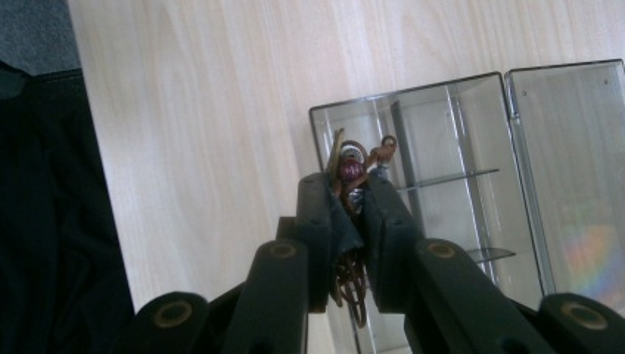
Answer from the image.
Question: Quick check: how far is the purple bead at x=350, y=171 from the box at x=434, y=148?
Answer: 16.7 cm

Question: Need to know how much deeper the spot at pixel x=504, y=58 is than the purple bead at x=350, y=171.
Answer: 14.5 cm

Question: Give the depth of the box at x=434, y=148 relative to the camera.
Answer: 24.3 cm

Question: Work out how far the spot at pixel x=395, y=286 is from the camera's viewpoint.
Answer: 7.5 cm

Question: The spot at pixel x=513, y=43 to the spot at pixel x=543, y=279, how far?
Answer: 18.5 cm

Question: Find the distance between the spot at pixel x=64, y=90 and the camera.
Answer: 35.1 cm

Question: At what distance from the camera does the spot at pixel x=543, y=279 appear?
Answer: 25.0 cm

